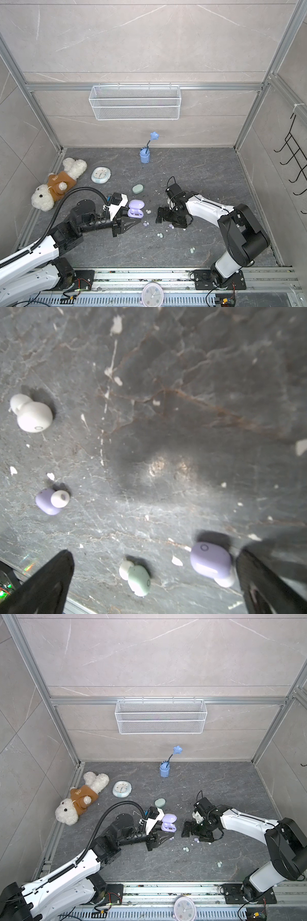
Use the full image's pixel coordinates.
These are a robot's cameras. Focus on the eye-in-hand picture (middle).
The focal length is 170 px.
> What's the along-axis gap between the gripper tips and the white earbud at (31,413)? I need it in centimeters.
4cm
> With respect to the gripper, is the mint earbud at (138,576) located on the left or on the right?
left
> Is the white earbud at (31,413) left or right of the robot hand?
left
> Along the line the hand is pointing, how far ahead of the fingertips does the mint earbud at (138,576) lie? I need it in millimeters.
17mm
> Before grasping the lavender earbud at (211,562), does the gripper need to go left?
no
